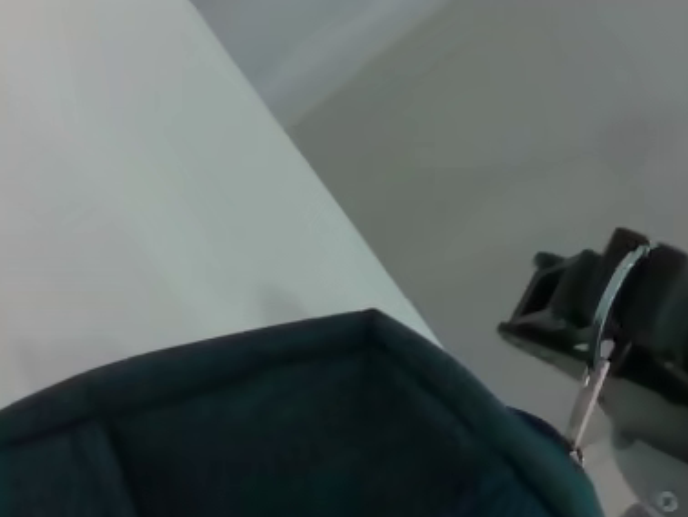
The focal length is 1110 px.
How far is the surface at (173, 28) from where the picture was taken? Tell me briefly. Maybe 77 cm.
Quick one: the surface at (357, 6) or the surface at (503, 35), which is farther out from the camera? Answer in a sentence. The surface at (503, 35) is further away.
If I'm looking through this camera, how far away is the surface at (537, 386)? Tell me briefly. About 169 cm from the camera.
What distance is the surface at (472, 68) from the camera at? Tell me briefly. 158 cm or so.
